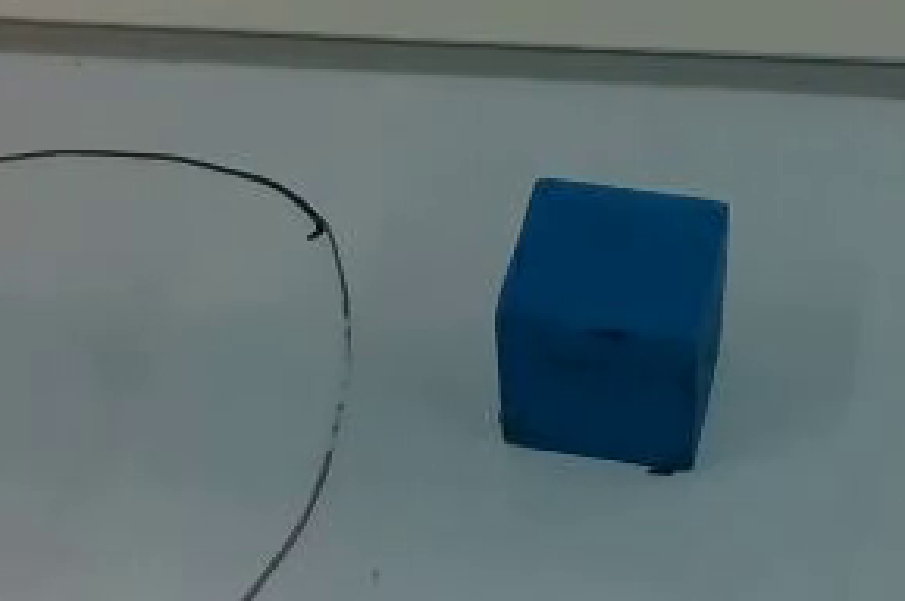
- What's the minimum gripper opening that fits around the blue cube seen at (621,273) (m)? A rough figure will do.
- The span of the blue cube seen at (621,273) from edge to edge is 0.05 meters.
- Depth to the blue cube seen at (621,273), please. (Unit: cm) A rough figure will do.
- The estimated depth of the blue cube seen at (621,273) from the camera is 46 centimeters.
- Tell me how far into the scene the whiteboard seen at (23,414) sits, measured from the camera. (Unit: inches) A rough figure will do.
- In camera coordinates, the whiteboard seen at (23,414) has a depth of 20 inches.
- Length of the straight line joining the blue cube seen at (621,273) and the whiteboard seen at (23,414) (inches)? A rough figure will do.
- The Euclidean distance from the blue cube seen at (621,273) to the whiteboard seen at (23,414) measures 6 inches.
